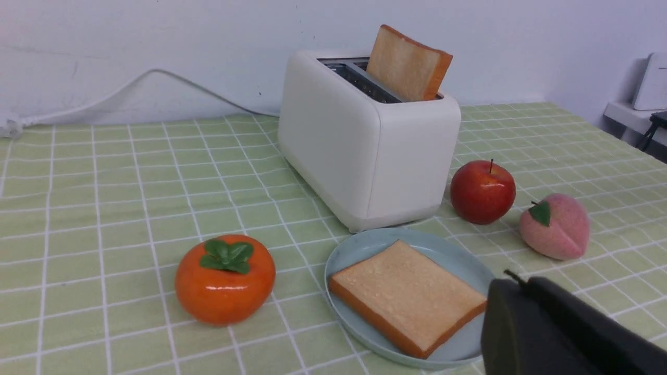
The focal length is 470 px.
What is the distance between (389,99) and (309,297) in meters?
0.229

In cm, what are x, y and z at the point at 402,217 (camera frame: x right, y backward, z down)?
(7.9, -56.1, 2.9)

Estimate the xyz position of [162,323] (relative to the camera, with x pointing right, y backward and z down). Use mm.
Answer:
(-153, -418, 116)

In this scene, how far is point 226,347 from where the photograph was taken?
1.330 feet

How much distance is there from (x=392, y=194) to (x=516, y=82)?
2.230 feet

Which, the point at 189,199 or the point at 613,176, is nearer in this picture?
the point at 189,199

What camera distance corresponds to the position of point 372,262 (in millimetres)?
493

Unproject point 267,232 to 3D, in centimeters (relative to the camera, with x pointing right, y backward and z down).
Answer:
(-8.1, -55.0, 4.5)

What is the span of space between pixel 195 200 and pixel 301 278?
184 millimetres

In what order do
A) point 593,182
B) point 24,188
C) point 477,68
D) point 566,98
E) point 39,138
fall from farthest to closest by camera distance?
1. point 566,98
2. point 477,68
3. point 593,182
4. point 39,138
5. point 24,188

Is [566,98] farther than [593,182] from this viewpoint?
Yes

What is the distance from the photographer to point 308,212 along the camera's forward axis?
0.597m

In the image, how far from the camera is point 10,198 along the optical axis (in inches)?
21.00

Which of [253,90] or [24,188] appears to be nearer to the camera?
[24,188]

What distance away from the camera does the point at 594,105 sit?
122.1 cm

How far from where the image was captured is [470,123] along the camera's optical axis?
94.5 centimetres

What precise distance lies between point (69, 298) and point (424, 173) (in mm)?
376

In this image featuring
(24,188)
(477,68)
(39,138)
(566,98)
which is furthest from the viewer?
(566,98)

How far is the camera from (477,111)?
1.012 meters

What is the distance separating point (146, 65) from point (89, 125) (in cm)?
12.3

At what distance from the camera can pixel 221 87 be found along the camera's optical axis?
0.782 m

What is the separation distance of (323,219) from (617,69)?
985 millimetres

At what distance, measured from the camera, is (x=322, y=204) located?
2.020ft
